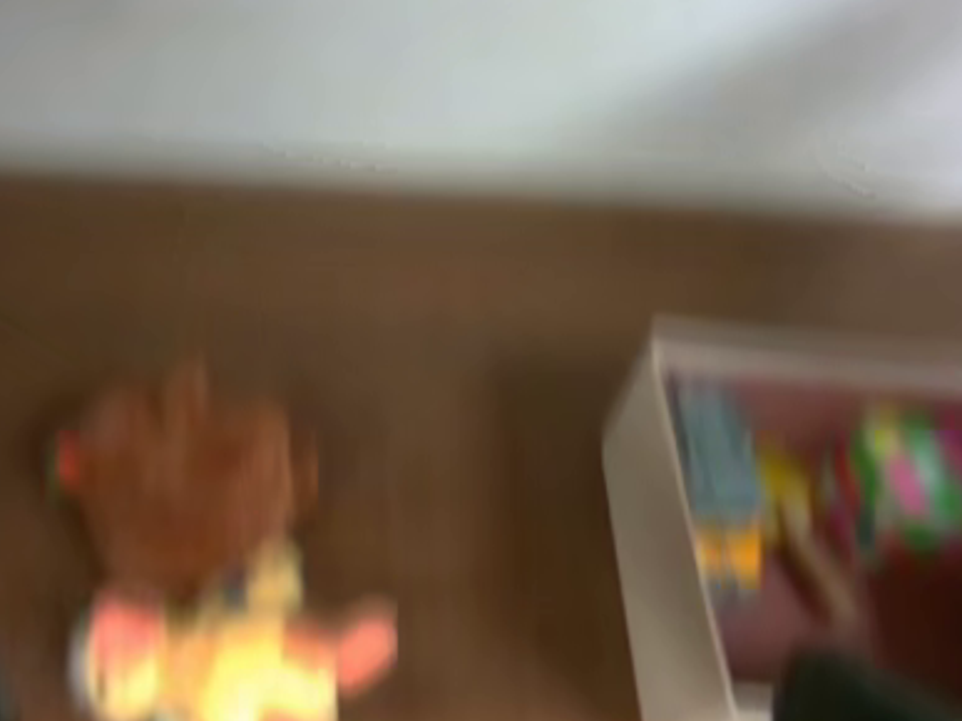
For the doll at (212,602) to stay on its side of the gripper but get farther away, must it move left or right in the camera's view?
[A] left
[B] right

A

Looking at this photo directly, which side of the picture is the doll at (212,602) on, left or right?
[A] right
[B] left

B

